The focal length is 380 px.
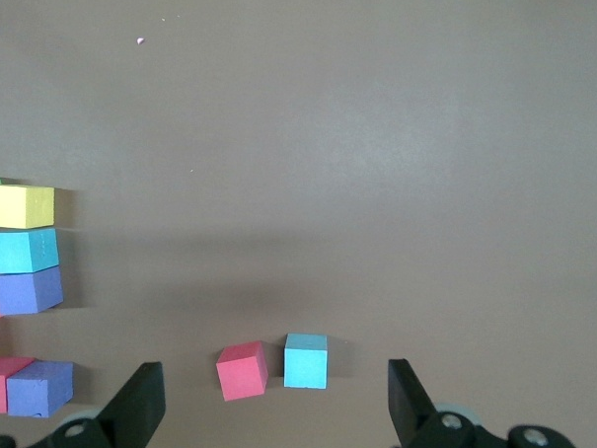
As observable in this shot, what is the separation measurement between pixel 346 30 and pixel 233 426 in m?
0.642

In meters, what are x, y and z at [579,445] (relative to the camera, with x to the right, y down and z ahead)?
(0.451, 0.355, 0.601)

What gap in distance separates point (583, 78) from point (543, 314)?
35.3 centimetres

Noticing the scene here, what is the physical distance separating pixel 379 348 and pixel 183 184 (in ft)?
1.304

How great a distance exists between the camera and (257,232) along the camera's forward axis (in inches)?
23.06

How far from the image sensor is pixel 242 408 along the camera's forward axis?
0.618 meters

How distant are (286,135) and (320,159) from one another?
6.1 cm

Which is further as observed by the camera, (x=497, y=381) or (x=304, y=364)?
(x=497, y=381)

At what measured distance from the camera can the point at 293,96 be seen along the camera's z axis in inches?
22.11

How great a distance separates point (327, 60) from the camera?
0.554 m

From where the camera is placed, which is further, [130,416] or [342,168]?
[342,168]

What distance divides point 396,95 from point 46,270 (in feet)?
1.917

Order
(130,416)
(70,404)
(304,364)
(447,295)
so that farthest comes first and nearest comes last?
1. (70,404)
2. (447,295)
3. (304,364)
4. (130,416)

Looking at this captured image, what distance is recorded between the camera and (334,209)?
577 mm

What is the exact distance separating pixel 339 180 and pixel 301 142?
3.14 inches

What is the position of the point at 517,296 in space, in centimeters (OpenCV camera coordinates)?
(33.7, 11.2, 57.9)

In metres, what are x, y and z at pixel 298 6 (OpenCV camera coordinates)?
(0.000, -0.313, 0.547)

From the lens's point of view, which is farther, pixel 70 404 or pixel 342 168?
pixel 70 404

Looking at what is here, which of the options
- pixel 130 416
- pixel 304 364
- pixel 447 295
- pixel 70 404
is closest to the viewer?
pixel 130 416

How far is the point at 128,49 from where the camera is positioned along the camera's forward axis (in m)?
0.564

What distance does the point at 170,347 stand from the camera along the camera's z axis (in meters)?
0.612

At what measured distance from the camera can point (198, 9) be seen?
553 mm

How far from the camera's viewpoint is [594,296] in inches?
22.58
